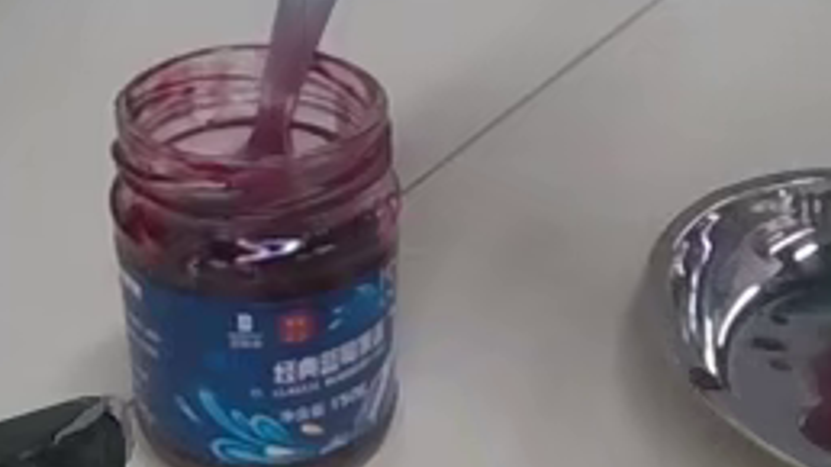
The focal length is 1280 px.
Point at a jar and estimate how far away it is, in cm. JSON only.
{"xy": [256, 265], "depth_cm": 23.1}
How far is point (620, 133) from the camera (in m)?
0.41
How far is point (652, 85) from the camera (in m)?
0.44
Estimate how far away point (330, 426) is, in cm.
25.6
